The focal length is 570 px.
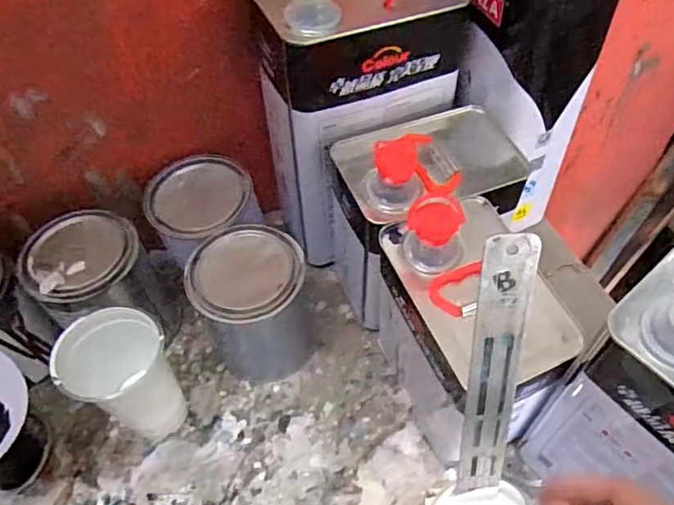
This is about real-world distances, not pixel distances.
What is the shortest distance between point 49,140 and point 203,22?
0.17 meters

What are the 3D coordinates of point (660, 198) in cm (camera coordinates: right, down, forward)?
(50.3, -8.4, 84.5)

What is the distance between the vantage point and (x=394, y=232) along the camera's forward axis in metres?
0.47

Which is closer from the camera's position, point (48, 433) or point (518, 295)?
point (518, 295)

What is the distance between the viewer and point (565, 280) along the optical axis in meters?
0.65

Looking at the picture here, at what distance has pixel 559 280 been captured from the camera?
0.65 metres

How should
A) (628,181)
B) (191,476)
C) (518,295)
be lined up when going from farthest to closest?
(628,181), (191,476), (518,295)

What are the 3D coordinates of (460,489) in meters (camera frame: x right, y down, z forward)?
(0.089, 0.172, 0.398)

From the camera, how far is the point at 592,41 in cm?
50.7

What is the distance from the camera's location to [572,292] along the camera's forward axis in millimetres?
638

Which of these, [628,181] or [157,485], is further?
[628,181]

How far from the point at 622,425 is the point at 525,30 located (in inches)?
12.92

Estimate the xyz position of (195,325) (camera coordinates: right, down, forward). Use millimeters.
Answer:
(-153, 81, 646)

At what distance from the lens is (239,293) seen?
519mm

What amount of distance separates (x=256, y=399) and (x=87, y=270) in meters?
0.20

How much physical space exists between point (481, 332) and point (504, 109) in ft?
0.95

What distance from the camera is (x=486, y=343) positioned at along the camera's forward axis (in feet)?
1.10

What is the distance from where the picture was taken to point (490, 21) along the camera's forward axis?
1.640 feet

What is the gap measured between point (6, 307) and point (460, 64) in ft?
1.56

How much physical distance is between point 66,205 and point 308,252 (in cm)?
24.6

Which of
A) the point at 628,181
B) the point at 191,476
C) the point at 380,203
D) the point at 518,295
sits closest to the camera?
the point at 518,295

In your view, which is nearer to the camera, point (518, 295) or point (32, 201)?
point (518, 295)

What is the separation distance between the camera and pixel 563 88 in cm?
53.9
